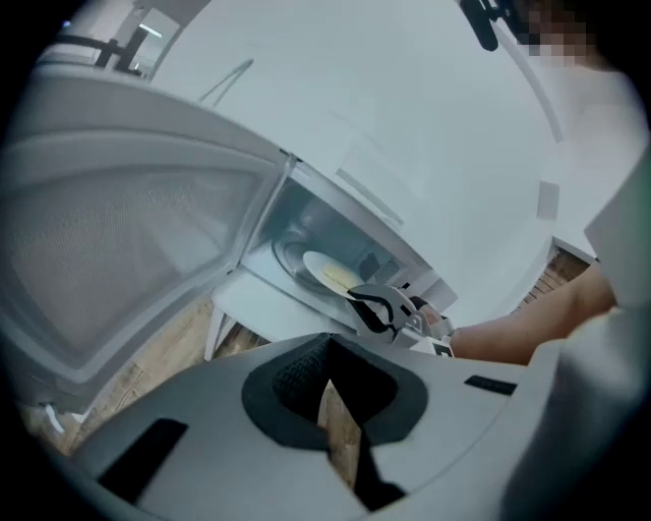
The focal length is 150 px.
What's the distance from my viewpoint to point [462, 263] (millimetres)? 617 millimetres from the camera.
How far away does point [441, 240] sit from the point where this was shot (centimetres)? Around 57.7 centimetres.
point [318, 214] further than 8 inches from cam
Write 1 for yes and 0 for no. 1
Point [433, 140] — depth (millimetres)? 416 millimetres.
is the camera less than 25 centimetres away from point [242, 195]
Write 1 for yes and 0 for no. 1
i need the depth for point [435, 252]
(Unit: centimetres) About 60.2 centimetres.
